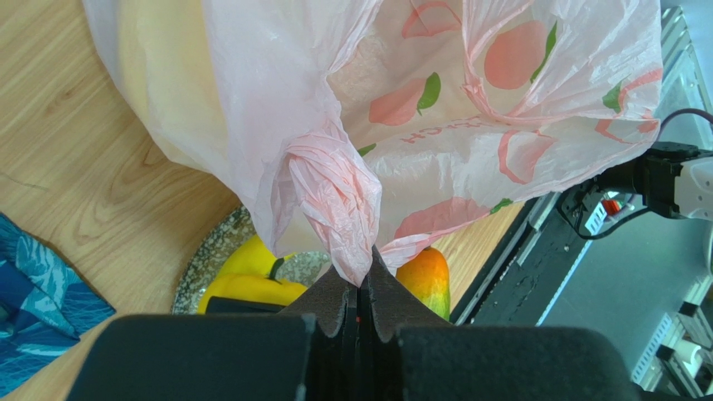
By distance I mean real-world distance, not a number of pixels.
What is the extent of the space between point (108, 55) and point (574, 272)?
0.642 m

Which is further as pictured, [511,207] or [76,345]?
[511,207]

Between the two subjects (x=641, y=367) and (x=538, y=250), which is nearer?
(x=538, y=250)

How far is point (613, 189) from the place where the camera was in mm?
522

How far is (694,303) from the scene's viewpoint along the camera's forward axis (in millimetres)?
774

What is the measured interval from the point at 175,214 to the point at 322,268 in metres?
0.143

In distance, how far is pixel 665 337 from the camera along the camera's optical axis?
751mm

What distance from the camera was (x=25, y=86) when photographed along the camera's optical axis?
9.77 inches

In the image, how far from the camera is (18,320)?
0.258 meters

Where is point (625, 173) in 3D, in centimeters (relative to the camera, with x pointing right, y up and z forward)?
(36.5, 4.2, 49.4)

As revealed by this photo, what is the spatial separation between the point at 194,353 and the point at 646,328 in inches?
36.22

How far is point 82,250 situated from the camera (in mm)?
277

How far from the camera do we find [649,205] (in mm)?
463

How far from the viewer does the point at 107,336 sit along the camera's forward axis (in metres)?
0.032

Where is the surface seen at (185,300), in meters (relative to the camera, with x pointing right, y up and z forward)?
(-0.147, -0.080, 0.300)

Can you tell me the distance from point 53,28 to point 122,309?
21.5 centimetres

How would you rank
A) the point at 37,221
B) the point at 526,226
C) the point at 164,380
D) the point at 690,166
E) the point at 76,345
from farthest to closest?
the point at 526,226
the point at 690,166
the point at 76,345
the point at 37,221
the point at 164,380
